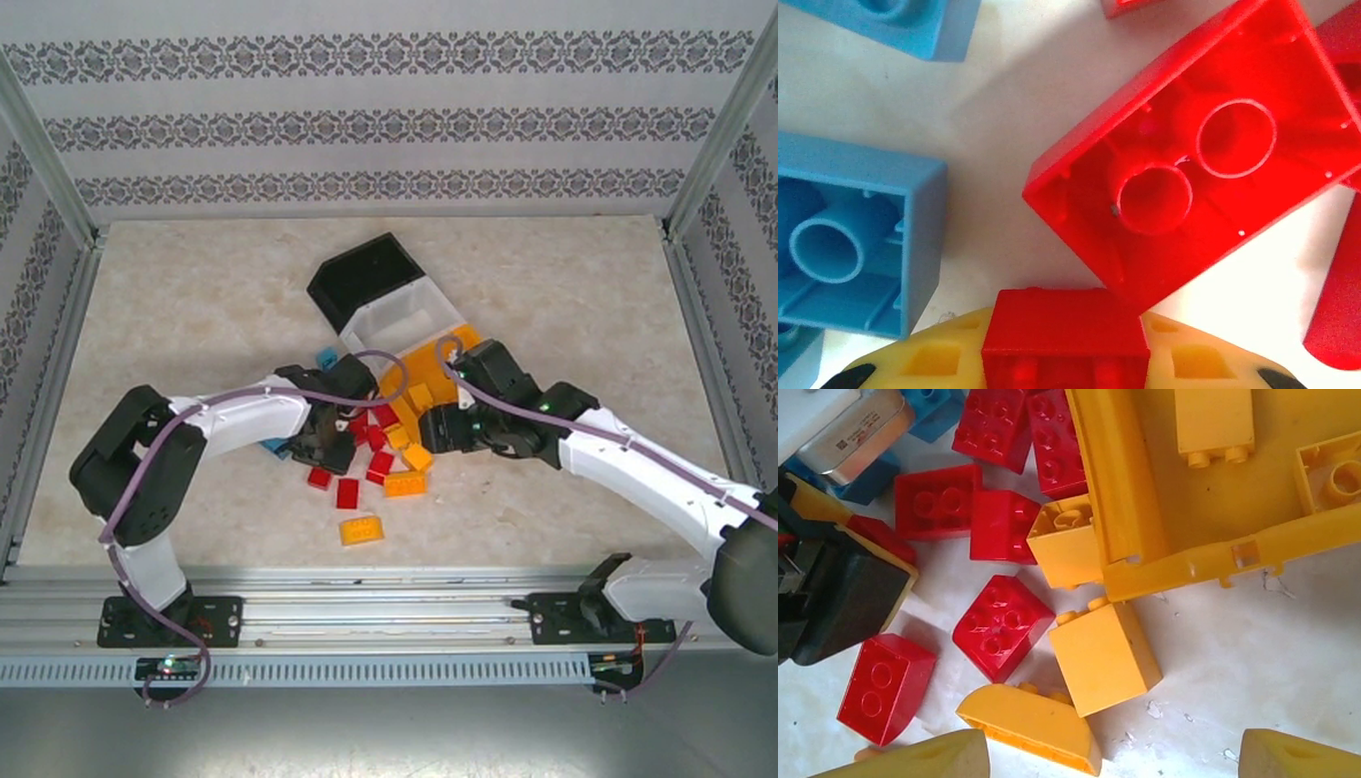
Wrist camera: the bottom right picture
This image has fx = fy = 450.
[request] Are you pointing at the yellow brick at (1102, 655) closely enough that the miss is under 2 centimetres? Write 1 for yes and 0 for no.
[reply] 0
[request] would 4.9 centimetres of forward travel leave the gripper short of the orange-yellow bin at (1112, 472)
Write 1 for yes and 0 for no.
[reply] 1
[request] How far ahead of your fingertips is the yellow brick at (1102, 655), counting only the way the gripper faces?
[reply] About 8.4 centimetres.
